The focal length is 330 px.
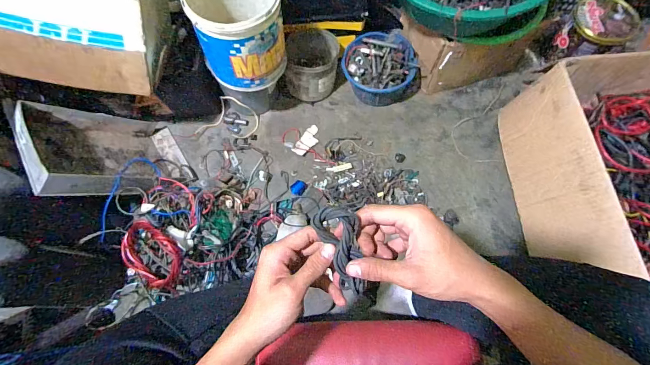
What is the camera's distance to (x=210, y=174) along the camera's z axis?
87.3 cm

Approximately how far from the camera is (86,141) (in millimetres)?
745

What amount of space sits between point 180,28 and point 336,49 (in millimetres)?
388

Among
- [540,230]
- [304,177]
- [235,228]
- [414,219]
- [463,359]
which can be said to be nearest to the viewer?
[414,219]

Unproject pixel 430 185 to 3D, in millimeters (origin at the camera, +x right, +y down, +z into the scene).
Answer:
(266, 9, 822)

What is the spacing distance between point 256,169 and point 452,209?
20.04 inches

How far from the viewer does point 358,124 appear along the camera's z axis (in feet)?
2.914

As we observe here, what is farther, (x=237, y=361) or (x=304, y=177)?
(x=304, y=177)

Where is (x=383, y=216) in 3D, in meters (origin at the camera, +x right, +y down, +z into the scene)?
(0.056, 0.032, 0.308)

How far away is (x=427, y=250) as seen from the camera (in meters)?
0.282

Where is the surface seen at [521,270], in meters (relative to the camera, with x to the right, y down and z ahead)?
(0.289, 0.130, 0.479)

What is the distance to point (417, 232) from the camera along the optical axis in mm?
290

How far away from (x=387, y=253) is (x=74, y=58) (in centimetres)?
64.3

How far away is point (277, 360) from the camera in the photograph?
0.525m

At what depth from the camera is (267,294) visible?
0.300 m

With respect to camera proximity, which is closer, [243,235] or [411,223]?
[411,223]

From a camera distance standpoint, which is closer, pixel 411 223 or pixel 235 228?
pixel 411 223

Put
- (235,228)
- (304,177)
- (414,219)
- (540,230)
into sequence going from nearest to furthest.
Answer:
(414,219) < (540,230) < (235,228) < (304,177)

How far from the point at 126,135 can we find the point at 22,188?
28.4 centimetres

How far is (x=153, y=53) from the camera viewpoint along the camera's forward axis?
64.1cm

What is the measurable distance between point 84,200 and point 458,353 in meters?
0.780

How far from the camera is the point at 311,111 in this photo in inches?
36.04

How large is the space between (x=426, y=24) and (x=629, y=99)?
51.0 centimetres
